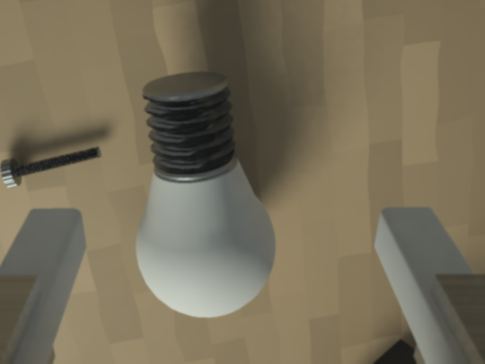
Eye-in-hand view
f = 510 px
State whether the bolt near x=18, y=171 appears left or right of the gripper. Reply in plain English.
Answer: To line up with the bolt near x=18, y=171, the gripper must shift left.
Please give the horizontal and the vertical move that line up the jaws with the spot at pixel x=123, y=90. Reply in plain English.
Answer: The alignment correction needed for the spot at pixel x=123, y=90 in the gripper's frame is 3.4 cm left and 1.1 cm up.
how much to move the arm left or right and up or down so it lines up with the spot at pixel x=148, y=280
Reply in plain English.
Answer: The horizontal and vertical correction to target the spot at pixel x=148, y=280 is 2.4 cm left and 3.6 cm down.
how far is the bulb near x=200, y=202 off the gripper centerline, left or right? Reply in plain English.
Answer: The lateral offset of the bulb near x=200, y=202 from the gripper fingertips is 0.7 cm left.
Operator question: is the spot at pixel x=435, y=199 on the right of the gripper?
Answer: Yes
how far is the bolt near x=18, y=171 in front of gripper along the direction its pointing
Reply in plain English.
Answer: The along-axis distance from the fingertips to the bolt near x=18, y=171 works out to 4.8 cm.
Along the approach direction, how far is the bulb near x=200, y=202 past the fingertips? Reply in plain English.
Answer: The axial distance from the jaws to the bulb near x=200, y=202 is 2.4 cm.
